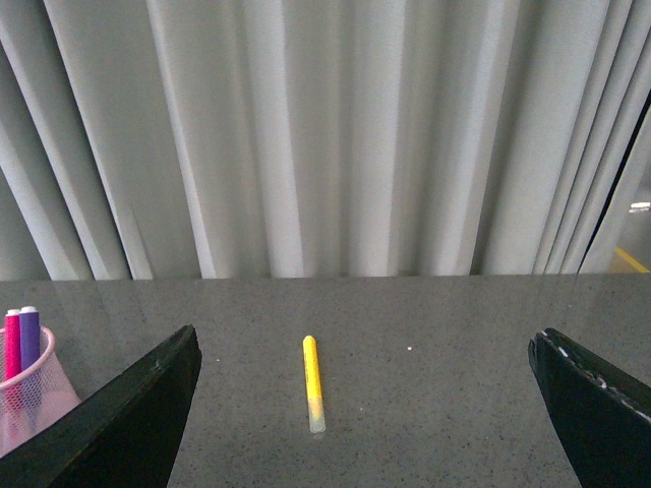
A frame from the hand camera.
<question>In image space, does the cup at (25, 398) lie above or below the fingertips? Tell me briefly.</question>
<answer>The cup at (25, 398) appears below the fingertips in the photo.</answer>
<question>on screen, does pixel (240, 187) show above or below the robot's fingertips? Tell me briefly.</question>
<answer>Pixel (240, 187) appears above the robot's fingertips in the shot.</answer>
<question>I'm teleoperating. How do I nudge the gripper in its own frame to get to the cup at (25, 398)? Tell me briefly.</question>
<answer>10.8in left, 8.7in down and 6.5in forward, relative to the hand.</answer>
